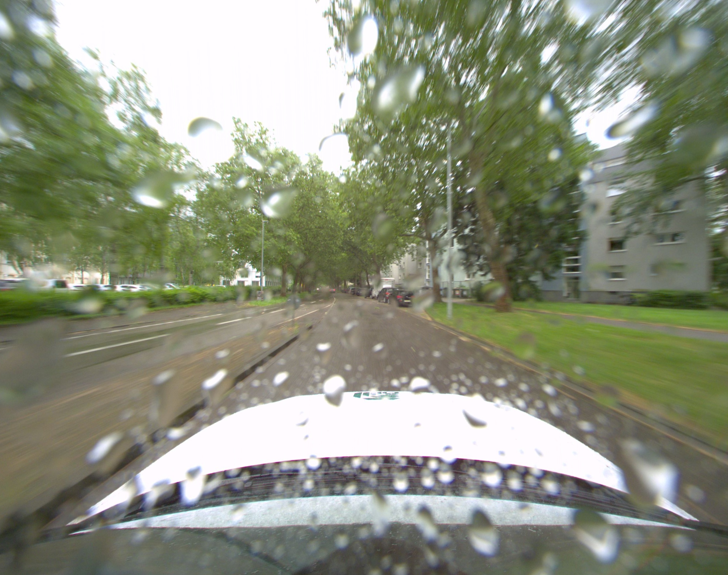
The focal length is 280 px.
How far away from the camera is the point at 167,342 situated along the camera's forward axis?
7936 mm

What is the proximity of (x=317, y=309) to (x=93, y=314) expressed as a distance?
37.6ft

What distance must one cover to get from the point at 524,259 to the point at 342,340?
18.6 meters

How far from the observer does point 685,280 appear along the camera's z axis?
76.5ft

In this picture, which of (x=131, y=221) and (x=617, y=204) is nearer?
(x=131, y=221)

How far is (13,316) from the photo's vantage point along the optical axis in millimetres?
11614

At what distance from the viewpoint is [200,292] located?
986 inches

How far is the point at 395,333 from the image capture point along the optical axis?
29.4 ft

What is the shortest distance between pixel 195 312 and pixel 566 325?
66.4ft

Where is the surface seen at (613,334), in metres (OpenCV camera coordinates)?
(6.58, 1.23, 7.16)

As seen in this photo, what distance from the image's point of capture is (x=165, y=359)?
5599mm

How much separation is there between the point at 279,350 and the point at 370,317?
7559 mm

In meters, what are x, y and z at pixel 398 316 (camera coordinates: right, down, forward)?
(1.81, 1.46, 14.27)

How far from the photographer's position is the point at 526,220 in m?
20.1

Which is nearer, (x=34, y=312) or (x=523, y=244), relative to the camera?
(x=34, y=312)

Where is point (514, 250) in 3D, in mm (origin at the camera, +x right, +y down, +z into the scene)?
(12032, -2956, 21949)

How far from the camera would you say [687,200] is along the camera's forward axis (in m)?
23.3

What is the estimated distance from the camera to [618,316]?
11.9 meters

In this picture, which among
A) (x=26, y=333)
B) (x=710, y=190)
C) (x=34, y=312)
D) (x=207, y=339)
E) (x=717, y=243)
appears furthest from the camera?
(x=717, y=243)

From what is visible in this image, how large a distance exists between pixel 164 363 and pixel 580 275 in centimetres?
3625

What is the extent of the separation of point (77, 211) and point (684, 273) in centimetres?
3981

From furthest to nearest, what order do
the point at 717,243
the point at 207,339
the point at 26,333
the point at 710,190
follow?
the point at 717,243 → the point at 710,190 → the point at 26,333 → the point at 207,339

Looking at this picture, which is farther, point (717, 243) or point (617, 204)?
point (717, 243)
